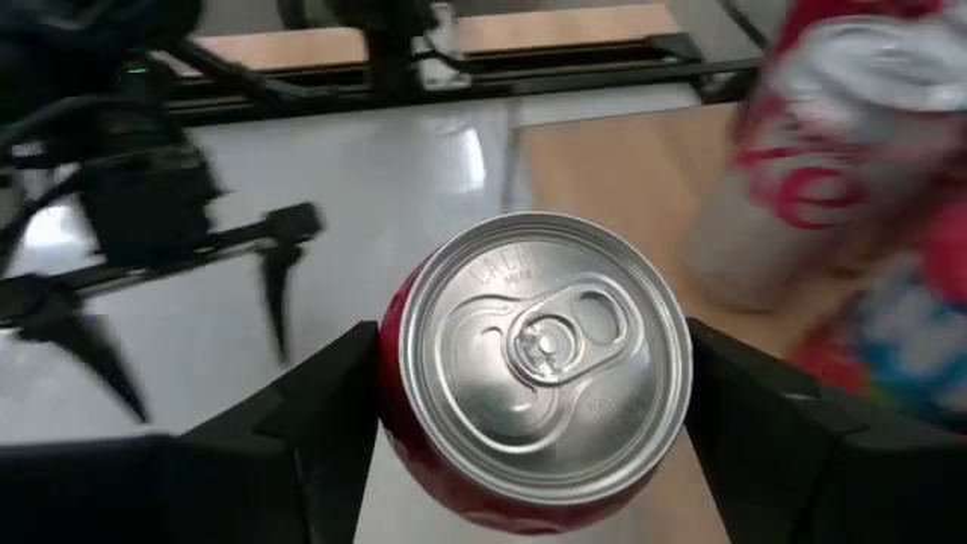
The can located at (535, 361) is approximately 6.1 cm in width.
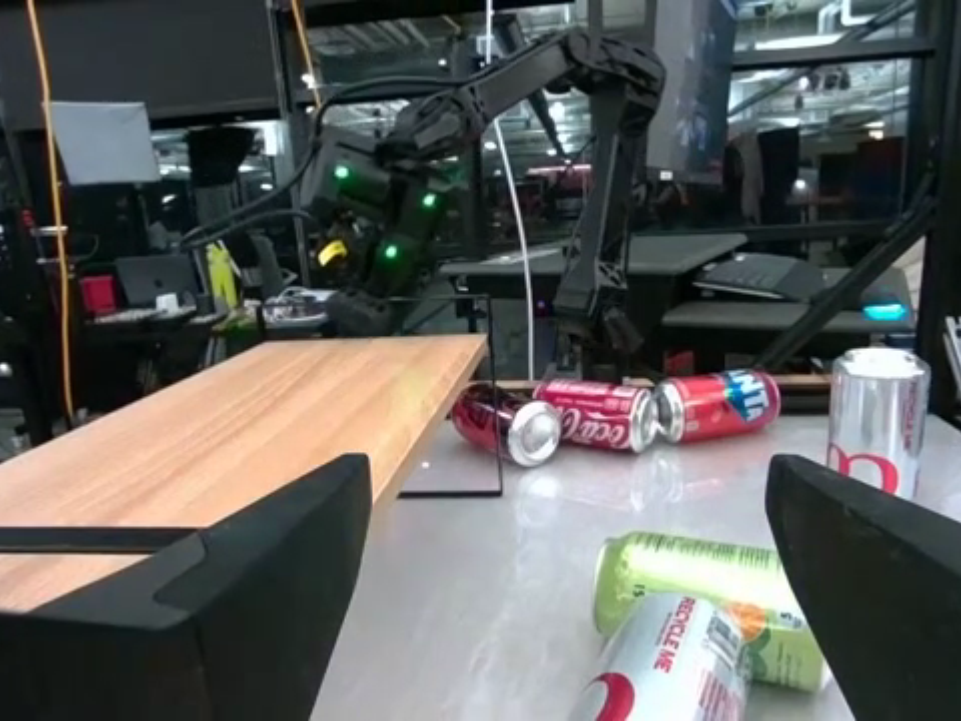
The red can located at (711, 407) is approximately 6.2 cm in width.
